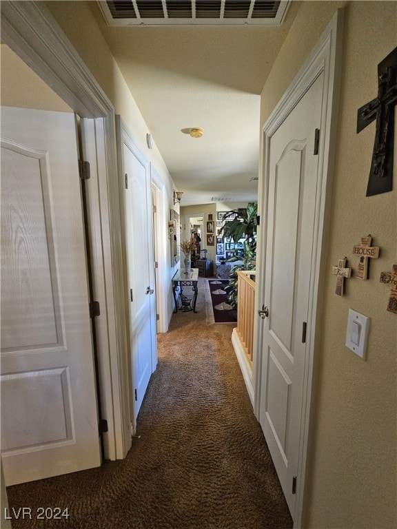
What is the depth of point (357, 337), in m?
0.627
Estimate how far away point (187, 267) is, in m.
4.352
